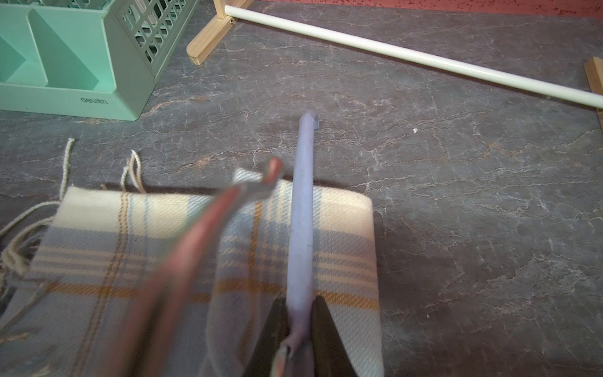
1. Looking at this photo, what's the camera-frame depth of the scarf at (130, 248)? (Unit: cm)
18.6 centimetres
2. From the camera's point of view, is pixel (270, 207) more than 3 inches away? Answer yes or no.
Yes
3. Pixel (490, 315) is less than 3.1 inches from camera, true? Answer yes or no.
No
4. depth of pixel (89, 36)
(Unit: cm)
24.9 centimetres
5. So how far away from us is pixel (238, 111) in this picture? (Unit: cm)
28.9 centimetres
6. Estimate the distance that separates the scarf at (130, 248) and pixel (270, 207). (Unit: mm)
127 millimetres
